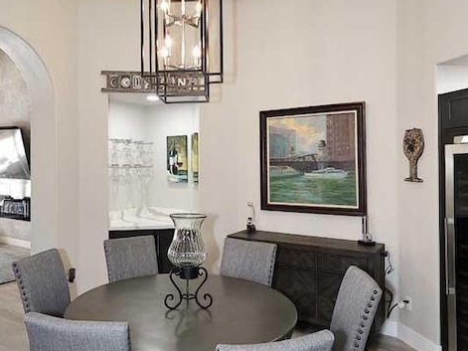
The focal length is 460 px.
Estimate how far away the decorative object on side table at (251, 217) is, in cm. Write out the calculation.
Edges: (249, 201), (251, 233)
Real span ≈ 33.1 cm
Span in pixels = √((251 - 249)² + (233 - 201)²) = 32 px
Depth = focal length × real span / span in pixels = 460 × 33.1 / 32 = 475.8 cm
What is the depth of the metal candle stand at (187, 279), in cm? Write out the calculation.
Edges: (164, 298), (212, 298)
Real span ≈ 28.4 cm
Span in pixels = 212 - 164 = 48 px
Depth = focal length × real span / span in pixels = 460 × 28.4 / 48 = 272.2 cm
